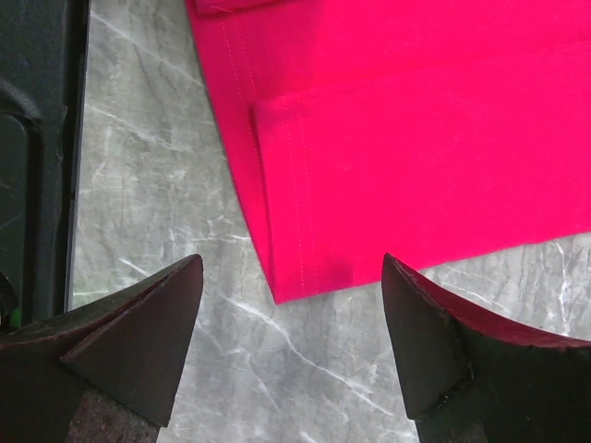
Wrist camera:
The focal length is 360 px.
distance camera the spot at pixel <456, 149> The spot at pixel <456, 149> sits about 7.5 inches away.
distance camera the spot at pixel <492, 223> The spot at pixel <492, 223> sits about 8.0 inches away.
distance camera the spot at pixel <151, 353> The spot at pixel <151, 353> sits about 4.0 inches away.
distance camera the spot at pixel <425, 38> The spot at pixel <425, 38> sits about 7.0 inches away.
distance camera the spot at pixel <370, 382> The spot at pixel <370, 382> sits about 8.7 inches away.
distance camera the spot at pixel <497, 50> The spot at pixel <497, 50> sits about 7.2 inches away.
